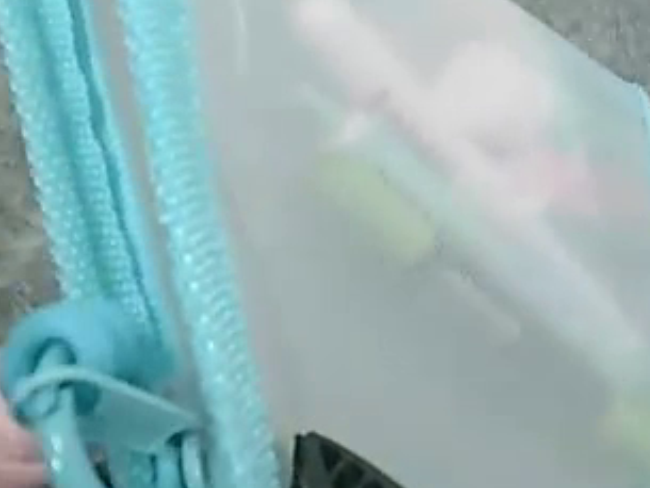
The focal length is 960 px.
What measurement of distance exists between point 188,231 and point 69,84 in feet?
0.082

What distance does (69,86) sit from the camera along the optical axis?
0.424 ft

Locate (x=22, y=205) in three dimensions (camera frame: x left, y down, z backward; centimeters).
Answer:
(7.6, -1.0, -24.1)

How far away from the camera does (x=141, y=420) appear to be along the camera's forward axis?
0.396ft

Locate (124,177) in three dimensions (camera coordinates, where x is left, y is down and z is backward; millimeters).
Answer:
(27, -9, -131)

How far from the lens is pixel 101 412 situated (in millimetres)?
117

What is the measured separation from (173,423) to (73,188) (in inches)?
1.38

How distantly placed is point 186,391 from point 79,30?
0.165 ft

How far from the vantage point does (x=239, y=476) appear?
0.412 feet

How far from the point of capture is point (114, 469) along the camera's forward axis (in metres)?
0.121

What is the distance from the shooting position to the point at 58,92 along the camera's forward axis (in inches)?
5.11

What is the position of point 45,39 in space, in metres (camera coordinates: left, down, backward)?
(0.037, -0.027, -0.129)

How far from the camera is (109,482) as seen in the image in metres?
0.121

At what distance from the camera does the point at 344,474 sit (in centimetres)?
13.0

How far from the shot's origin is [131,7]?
127mm
